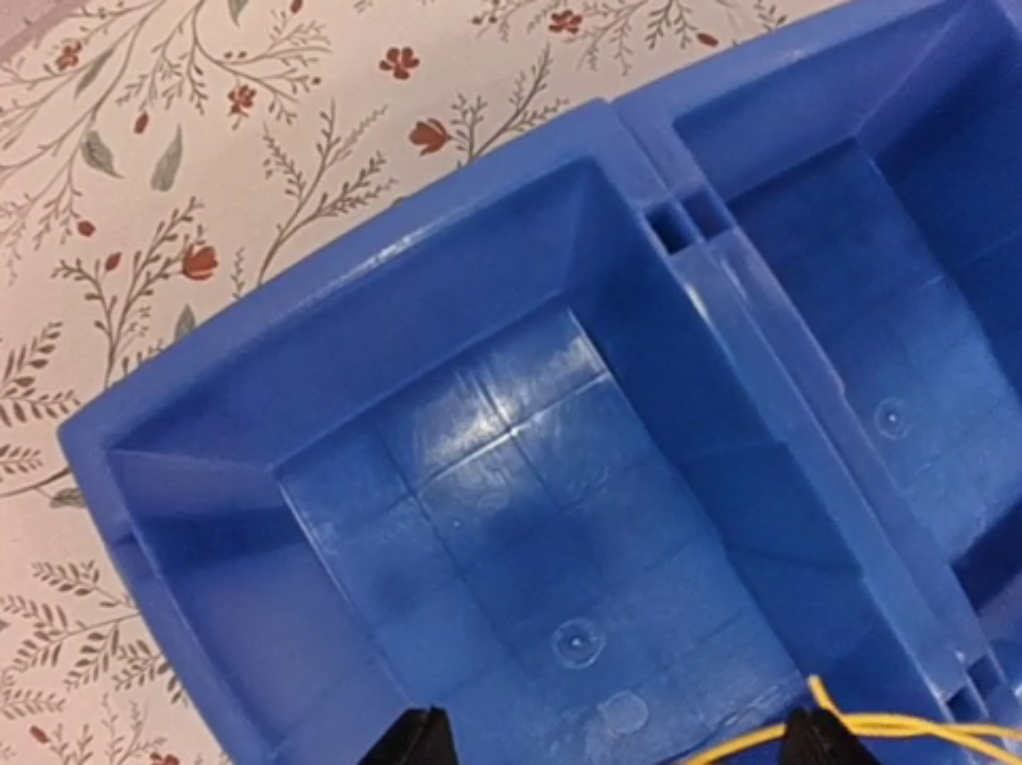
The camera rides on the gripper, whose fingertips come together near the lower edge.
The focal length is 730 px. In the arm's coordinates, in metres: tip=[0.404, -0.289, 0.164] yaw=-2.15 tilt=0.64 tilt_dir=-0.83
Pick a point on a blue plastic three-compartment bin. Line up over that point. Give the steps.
Blue plastic three-compartment bin: pixel (657, 491)
Where the gripper would land: (541, 600)
Error right in the picture: about 0.041 m
Error up in the picture: about 0.039 m
Picture right, in the arm's axes = (cos(yaw), sin(yaw)) = (cos(-2.15), sin(-2.15)) = (-0.547, -0.837)
Picture up, in the arm's axes = (-sin(yaw), cos(yaw)) = (0.837, -0.547)
Move = error right * picture right + error up * picture up = 0.041 * (-0.547, -0.837) + 0.039 * (0.837, -0.547) = (0.010, -0.056) m
Target = tip + move = (0.404, -0.289) + (0.010, -0.056) = (0.414, -0.345) m
Distance to move = sqrt(0.010^2 + (-0.056)^2) = 0.057 m
Lined up to begin with (within 0.02 m)? 0.057 >= 0.02, so no
